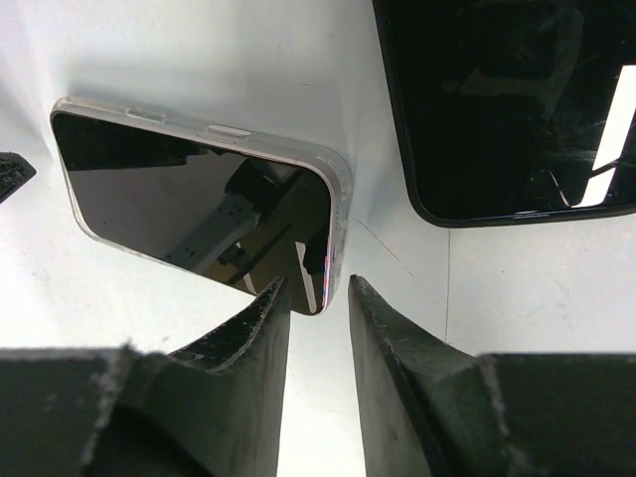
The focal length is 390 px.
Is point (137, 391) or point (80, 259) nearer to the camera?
point (137, 391)

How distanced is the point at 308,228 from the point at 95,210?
12.6cm

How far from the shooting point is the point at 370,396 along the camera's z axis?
0.265 ft

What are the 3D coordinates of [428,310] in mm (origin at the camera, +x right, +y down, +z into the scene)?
(48, 33, 164)

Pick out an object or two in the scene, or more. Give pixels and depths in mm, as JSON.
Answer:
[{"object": "phone", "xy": [195, 215], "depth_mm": 180}]

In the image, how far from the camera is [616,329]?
0.137m

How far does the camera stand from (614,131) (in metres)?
0.106

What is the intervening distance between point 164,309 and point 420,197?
177mm

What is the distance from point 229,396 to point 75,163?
190mm

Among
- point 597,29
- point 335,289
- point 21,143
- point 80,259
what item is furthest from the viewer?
point 80,259

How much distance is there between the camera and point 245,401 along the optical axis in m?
0.062

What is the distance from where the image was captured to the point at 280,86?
15.0cm

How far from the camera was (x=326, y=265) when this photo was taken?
6.41 inches

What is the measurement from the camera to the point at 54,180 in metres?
0.234

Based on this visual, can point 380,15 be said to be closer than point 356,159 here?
Yes

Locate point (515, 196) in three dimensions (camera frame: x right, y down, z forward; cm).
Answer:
(6.3, -1.1, 12.2)

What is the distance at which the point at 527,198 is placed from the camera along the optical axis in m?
0.121

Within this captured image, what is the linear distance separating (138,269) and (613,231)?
0.767 ft
